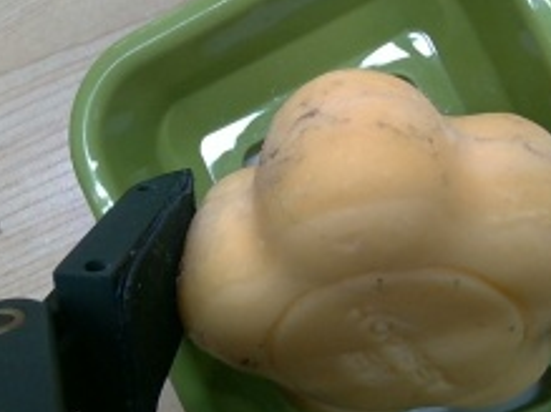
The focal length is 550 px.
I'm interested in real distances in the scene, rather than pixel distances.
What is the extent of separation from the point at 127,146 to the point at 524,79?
0.081 m

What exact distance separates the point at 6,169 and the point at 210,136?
6.7 centimetres

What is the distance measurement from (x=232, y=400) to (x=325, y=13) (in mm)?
80

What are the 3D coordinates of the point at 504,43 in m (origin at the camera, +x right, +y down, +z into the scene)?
(0.046, -0.033, 0.106)

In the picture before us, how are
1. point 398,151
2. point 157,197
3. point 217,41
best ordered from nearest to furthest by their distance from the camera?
point 398,151, point 157,197, point 217,41

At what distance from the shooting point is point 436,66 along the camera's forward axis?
0.386ft

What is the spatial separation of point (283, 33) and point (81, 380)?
0.079m

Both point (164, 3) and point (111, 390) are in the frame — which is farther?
point (164, 3)

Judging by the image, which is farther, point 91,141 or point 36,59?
point 36,59

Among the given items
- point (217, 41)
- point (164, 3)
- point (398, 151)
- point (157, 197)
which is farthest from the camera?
point (164, 3)

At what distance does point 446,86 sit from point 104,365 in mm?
87

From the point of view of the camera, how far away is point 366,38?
12.3 cm

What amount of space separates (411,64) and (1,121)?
0.357 ft

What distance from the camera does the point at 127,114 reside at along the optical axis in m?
0.113

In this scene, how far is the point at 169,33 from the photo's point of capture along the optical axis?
103 millimetres

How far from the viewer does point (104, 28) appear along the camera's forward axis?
0.475 feet

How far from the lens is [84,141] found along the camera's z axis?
106mm

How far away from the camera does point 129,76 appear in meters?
0.106

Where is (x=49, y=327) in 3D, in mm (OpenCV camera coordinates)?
(-27, 15, 68)

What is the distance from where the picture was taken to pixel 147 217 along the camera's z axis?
0.081 meters

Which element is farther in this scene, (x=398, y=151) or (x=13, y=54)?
(x=13, y=54)

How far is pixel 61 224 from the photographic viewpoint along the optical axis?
5.86 inches

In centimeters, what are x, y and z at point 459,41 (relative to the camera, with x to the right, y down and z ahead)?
(4.1, -3.7, 11.8)
